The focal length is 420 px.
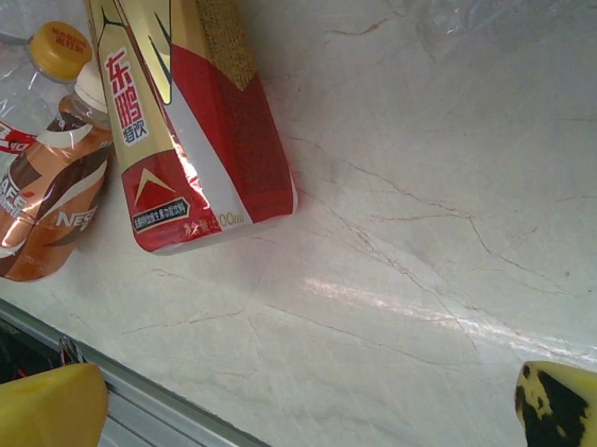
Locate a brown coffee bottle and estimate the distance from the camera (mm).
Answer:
[43, 194], 263 mm

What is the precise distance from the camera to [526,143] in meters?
0.152

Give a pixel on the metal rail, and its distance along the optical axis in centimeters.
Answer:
(160, 417), 31.9 centimeters

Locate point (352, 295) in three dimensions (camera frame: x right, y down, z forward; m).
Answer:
(0.026, 0.036, 0.205)

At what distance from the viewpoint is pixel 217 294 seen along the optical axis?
25.9 cm

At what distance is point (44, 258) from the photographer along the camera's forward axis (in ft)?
0.960

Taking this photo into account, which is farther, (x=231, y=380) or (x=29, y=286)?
(x=29, y=286)

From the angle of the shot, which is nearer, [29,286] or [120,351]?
[120,351]

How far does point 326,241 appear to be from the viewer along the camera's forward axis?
20.8 cm

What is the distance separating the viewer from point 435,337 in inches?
7.27

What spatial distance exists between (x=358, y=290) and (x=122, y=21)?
155mm

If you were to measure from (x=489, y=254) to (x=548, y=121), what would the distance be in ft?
0.177

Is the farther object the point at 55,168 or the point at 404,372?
the point at 55,168

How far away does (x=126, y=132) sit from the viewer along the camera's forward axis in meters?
0.174

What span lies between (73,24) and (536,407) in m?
0.340

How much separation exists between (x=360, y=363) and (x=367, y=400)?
20 millimetres

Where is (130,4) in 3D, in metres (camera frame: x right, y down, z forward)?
(-0.066, -0.086, 0.164)

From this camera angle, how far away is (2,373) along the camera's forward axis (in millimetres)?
414

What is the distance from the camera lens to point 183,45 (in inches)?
6.47
